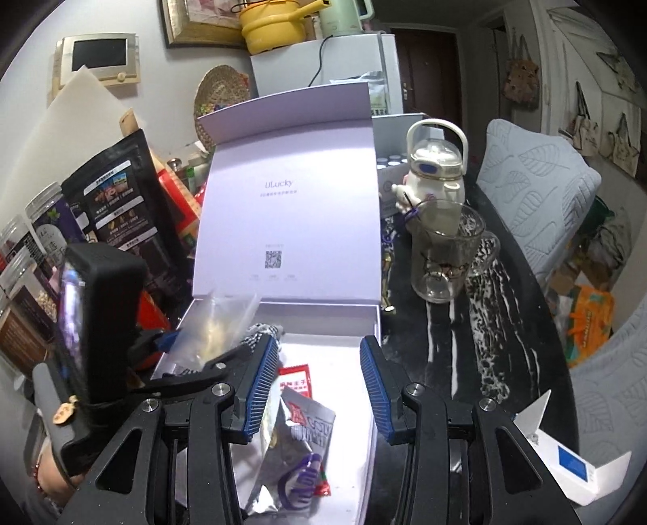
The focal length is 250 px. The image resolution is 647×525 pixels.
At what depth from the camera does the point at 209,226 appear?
0.29 meters

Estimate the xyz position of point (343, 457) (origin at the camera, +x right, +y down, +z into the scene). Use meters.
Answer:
(0.022, 0.162, 0.176)

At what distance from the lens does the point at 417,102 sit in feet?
8.64

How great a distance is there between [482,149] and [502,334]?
3.31m

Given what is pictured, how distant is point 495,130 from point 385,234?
483 millimetres

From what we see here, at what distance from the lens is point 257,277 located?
264 mm

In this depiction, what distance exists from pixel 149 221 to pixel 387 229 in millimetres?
384

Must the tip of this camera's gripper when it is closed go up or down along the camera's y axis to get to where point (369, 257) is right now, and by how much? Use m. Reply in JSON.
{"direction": "up", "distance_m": 0.053}

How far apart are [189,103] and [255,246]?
1.993ft

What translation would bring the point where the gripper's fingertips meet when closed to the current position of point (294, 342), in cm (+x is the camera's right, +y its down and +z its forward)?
(-2.9, 4.1, 15.0)

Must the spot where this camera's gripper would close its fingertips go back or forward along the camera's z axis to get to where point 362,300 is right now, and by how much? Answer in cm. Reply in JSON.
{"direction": "forward", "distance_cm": 10.9}

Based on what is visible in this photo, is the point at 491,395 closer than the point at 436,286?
Yes

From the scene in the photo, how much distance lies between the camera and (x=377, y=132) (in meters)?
0.42

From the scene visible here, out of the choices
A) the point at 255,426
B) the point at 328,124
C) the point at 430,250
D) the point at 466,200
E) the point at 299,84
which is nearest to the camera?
the point at 255,426

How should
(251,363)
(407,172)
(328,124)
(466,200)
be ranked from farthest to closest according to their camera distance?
1. (466,200)
2. (407,172)
3. (328,124)
4. (251,363)

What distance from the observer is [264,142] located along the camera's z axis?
0.946 feet

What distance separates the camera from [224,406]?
0.07 meters

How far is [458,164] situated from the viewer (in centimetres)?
28.5

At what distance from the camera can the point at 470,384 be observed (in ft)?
0.68

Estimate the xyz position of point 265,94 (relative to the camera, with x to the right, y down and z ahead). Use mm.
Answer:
(-195, -661, 719)

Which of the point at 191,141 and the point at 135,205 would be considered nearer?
the point at 135,205

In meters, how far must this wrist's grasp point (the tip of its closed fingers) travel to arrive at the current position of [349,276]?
0.12

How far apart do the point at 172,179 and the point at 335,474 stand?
38.0 cm

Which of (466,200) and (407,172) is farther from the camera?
(466,200)

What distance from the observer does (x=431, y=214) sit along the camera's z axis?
28.1cm

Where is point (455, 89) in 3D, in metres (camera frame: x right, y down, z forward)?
(1.870, -2.549, 2.303)

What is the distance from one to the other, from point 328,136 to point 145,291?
30.8cm
